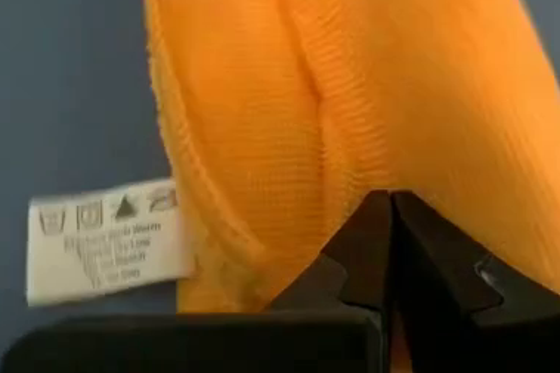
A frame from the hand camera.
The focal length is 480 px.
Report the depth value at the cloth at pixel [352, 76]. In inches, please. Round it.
4
